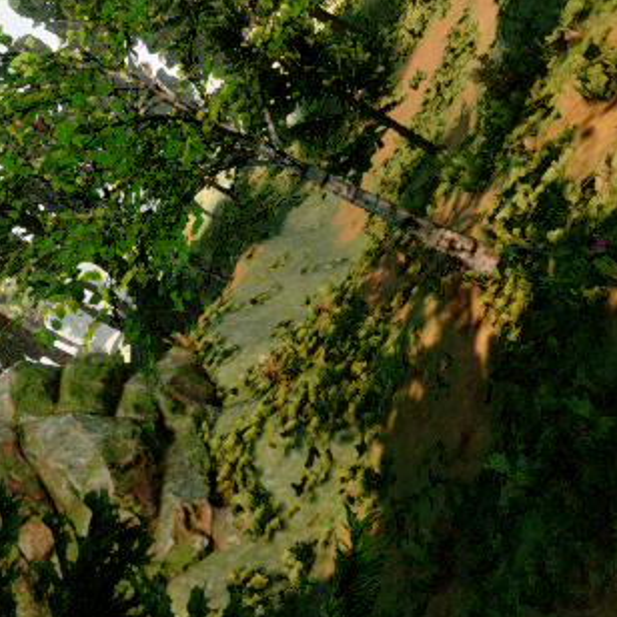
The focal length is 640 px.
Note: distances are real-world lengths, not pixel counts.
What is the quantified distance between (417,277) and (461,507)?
14.6ft

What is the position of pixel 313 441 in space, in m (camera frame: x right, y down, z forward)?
(0.04, 1.94, 10.63)

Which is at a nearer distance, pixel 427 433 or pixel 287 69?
pixel 427 433

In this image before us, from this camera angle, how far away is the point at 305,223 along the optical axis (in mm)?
22382

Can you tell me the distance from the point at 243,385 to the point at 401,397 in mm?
5647

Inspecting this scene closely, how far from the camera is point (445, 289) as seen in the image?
31.8ft

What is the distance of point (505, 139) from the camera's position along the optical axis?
31.4 ft

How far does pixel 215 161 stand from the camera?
805cm

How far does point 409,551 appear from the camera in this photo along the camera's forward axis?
24.7ft

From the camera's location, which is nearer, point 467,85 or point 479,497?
point 479,497

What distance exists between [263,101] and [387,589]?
5857mm

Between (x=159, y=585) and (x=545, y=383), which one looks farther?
(x=545, y=383)

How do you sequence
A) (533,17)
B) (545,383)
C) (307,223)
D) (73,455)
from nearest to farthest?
1. (545,383)
2. (533,17)
3. (73,455)
4. (307,223)

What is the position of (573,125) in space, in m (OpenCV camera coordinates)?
(3.03, -2.13, 7.26)

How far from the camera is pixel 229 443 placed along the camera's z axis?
11852 millimetres

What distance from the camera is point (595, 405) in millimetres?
5386

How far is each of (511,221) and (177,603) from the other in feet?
23.5

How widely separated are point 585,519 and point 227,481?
7142 mm

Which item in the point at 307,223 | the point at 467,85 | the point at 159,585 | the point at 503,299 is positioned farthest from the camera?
the point at 307,223

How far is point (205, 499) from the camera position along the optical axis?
1115cm

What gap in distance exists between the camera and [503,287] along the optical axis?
829 cm

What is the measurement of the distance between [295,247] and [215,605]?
41.6ft

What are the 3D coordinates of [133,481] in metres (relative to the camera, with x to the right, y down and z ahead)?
(-2.94, 2.74, 11.30)
